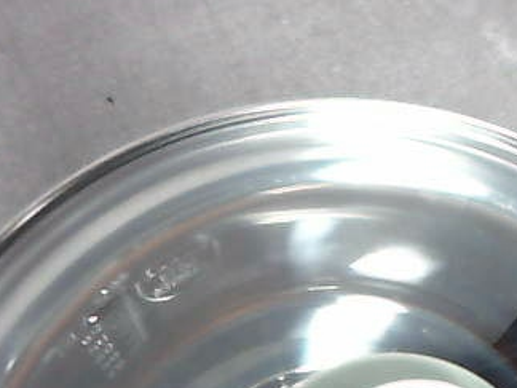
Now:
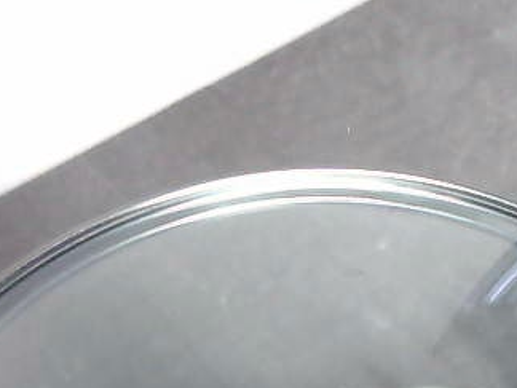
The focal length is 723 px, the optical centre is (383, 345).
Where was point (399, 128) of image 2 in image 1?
out of view
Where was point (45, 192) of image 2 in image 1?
out of view
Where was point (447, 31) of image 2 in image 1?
out of view
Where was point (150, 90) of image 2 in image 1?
out of view
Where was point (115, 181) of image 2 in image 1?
out of view
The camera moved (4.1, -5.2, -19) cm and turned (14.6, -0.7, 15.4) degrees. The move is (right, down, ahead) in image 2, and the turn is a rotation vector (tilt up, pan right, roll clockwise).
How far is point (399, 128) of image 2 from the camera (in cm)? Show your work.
Same point in image 1: out of view, so can't triangulate
Depth ≈ 76.0 cm
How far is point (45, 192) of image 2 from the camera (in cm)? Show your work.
Same point in image 1: out of view, so can't triangulate
Depth ≈ 70.2 cm
